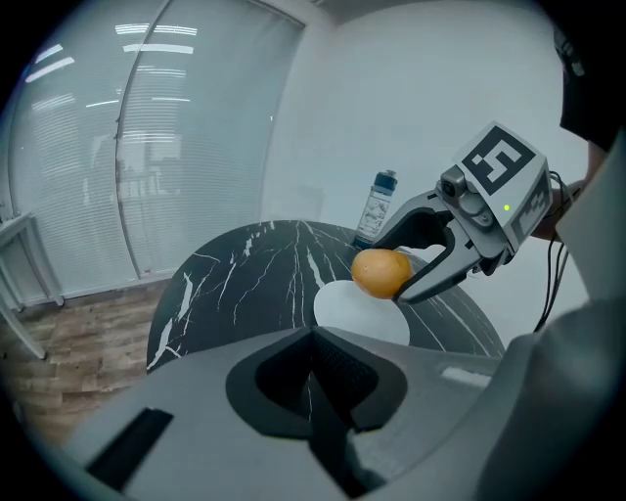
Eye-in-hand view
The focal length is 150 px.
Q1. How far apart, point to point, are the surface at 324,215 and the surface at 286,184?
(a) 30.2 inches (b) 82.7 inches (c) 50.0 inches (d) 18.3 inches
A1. (d)

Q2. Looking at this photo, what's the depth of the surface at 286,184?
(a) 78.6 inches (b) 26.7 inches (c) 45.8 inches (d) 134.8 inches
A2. (c)

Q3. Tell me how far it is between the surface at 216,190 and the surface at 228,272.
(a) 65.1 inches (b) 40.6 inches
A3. (b)

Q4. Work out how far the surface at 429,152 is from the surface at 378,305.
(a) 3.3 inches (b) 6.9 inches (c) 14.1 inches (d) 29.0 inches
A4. (d)

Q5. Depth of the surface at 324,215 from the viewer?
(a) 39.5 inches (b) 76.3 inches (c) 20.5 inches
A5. (a)

